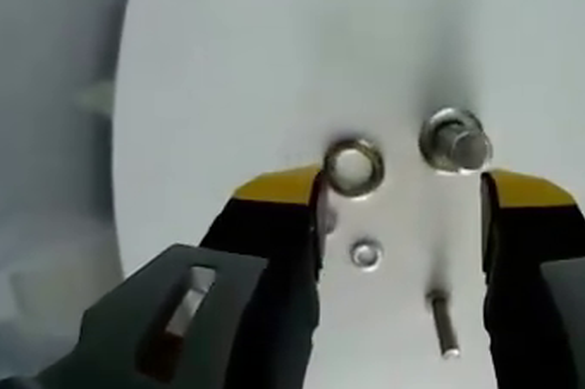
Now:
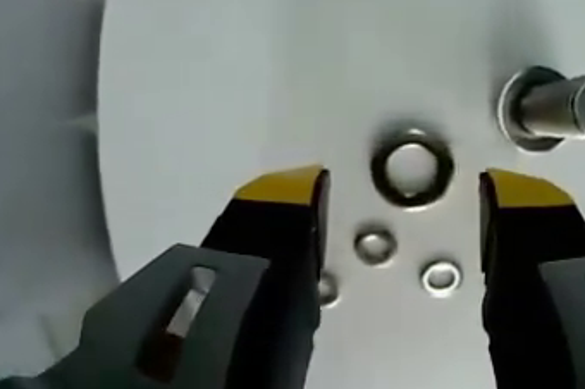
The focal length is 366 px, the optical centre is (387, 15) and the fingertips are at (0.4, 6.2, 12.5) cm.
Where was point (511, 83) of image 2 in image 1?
[434, 118]
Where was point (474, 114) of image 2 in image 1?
[404, 136]
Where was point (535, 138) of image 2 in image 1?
[446, 162]
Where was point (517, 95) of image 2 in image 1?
[435, 128]
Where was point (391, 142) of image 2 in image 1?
[337, 147]
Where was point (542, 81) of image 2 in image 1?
[457, 121]
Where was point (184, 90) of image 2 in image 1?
[190, 92]
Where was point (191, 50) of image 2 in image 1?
[198, 59]
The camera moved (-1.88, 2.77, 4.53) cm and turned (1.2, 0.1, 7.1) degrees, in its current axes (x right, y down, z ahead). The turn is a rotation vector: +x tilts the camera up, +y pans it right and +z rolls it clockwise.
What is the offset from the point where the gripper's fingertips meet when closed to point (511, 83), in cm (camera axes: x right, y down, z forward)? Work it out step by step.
In image 1: (434, 118)
Lens distortion: small
Without the rotation = (434, 118) rotated by (-1.2, -0.1, -7.1) degrees = (447, 120)
Disparity in x = 447 - 511 = -64 px
Pixels from centre = 447 - 387 = 60 px
Depth = (focal length * move right - pixels from centre * move ahead) / disparity = (366 * (-1.88) - 60 * 4.53) / (-64) = (-688.08 - 271.8) / (-64) = -959.88 / (-64) = 15.0 cm
Right of the camera ≈ 5.4 cm
Down from the camera ≈ 2.9 cm
From the fingertips = (right, down, depth) - fingertips = (5.4, 2.9, 15.0) - (0.4, 6.2, 12.5) = (5.0, -3.3, 2.5) cm
If I closed now, would that point be between the fingertips? no
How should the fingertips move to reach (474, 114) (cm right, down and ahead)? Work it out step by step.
In image 1: (404, 136)
Lens distortion: small
Without the rotation = (404, 136) rotated by (-1.2, -0.1, -7.1) degrees = (419, 142)
Disparity in x = 419 - 474 = -55 px
Pixels from centre = 419 - 387 = 32 px
Depth = (focal length * move right - pixels from centre * move ahead) / disparity = (366 * (-1.88) - 32 * 4.53) / (-55) = (-688.08 - 144.96) / (-55) = -833.04 / (-55) = 15.1 cm
Right of the camera ≈ 3.7 cm
Down from the camera ≈ 4.3 cm
From the fingertips = (right, down, depth) - fingertips = (3.7, 4.3, 15.1) - (0.4, 6.2, 12.5) = (3.3, -1.9, 2.6) cm
If I closed now, would that point be between the fingertips? no
